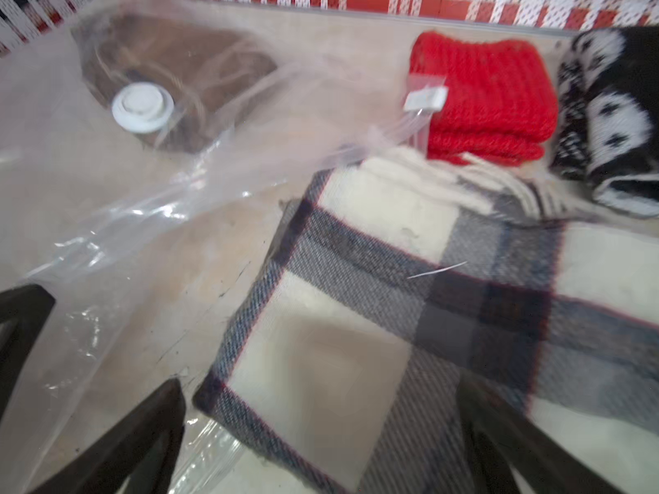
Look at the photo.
> Compared with the point at (577,73), is the point at (69,397) closer to the camera?
yes
> Does the point at (599,467) or the point at (52,392) sit farther from the camera?
the point at (52,392)
> What depth does the camera see the point at (332,103) at?
32.9 cm
> How far off is the point at (471,110) from whoever took this picture?
24.3 cm
> How far is the point at (80,128) from where the picture was taken?
33.7 cm
> Work out how far the point at (471,110) is from the point at (577,73).
11.6 cm
